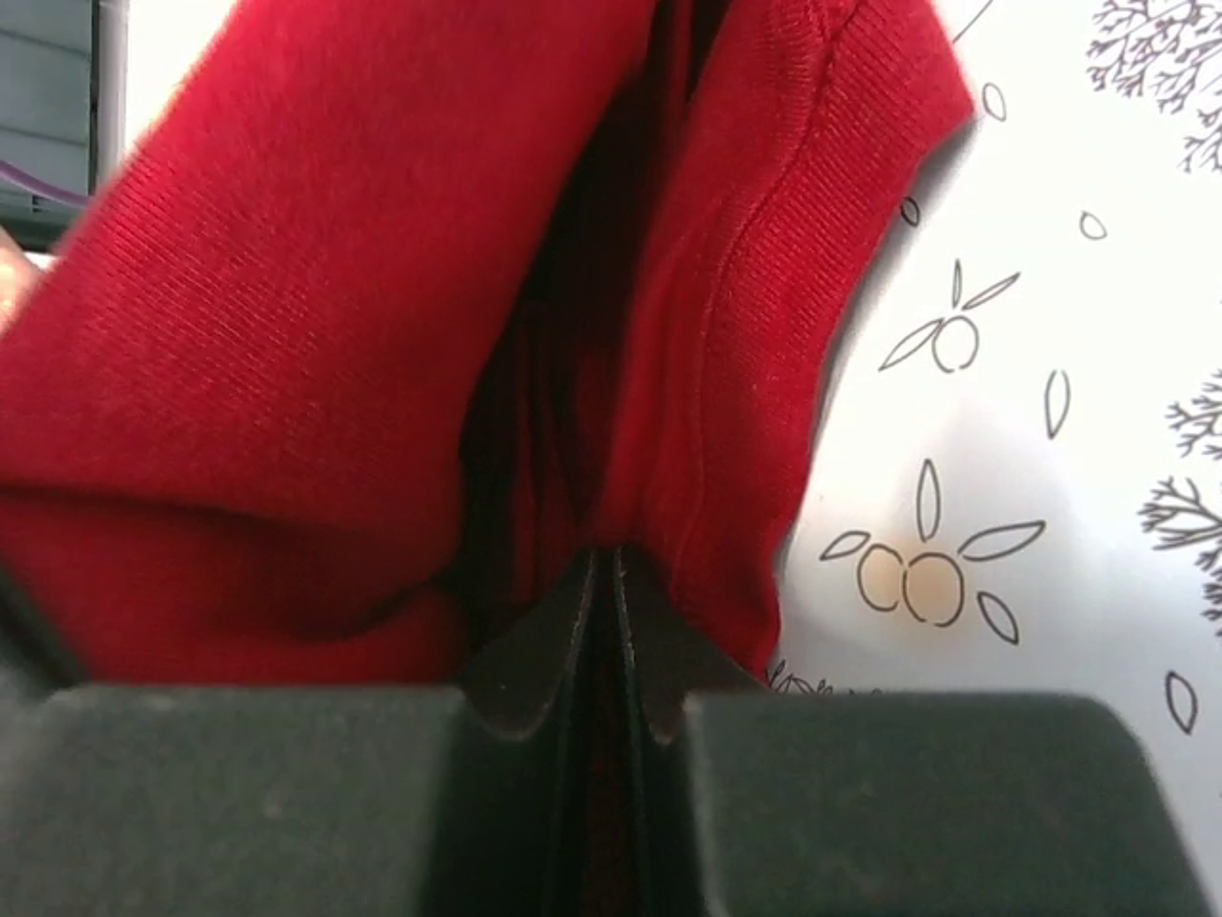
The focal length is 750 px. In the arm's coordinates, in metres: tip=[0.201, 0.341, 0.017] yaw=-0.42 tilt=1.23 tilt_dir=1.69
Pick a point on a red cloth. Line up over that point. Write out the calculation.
Red cloth: at (243, 363)
Where the gripper would land: (604, 563)
Error right in the image ≈ 0.049 m, after correcting for the viewing angle (in raw pixels, the point is left of the landing spot)
Error up in the image ≈ 0.023 m
Image right, in the arm's axes = (cos(yaw), sin(yaw)) = (cos(-0.42), sin(-0.42)) = (0.913, -0.408)
Image up, in the arm's axes = (-sin(yaw), cos(yaw)) = (0.408, 0.913)
Move = error right × image right + error up × image up = 0.049 × (0.913, -0.408) + 0.023 × (0.408, 0.913) = (0.054, 0.001) m
Goal = tip + move = (0.201, 0.341) + (0.054, 0.001) = (0.255, 0.342) m
Length of the move = √(0.054² + 0.001²) = 0.054 m
Lined up already (within 0.02 m)? 0.054 ≥ 0.02, so no
